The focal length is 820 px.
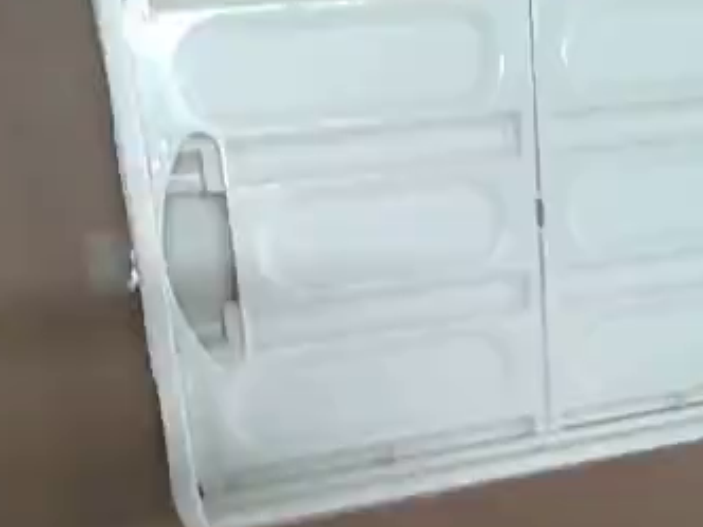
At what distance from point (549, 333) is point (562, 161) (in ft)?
0.303

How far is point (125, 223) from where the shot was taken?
1.389ft

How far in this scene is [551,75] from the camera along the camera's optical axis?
43.2cm

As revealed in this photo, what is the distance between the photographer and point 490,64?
0.424m

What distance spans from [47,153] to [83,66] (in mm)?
46

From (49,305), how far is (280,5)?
0.613 ft

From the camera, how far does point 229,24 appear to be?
15.45 inches

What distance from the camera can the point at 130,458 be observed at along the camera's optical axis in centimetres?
43.4

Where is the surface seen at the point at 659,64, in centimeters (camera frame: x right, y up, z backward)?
(16.3, 10.5, -44.5)

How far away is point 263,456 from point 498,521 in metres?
0.156

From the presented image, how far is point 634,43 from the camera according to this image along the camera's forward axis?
1.444 feet

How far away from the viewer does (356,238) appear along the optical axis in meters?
0.419

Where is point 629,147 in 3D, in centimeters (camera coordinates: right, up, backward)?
(14.9, 6.2, -44.8)

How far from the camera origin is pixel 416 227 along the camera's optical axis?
426 mm

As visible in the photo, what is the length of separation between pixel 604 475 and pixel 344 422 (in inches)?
6.90

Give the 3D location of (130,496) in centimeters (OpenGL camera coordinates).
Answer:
(-12.1, -12.7, -43.5)

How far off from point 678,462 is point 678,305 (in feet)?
0.351

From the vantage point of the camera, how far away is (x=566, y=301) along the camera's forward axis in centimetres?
44.9
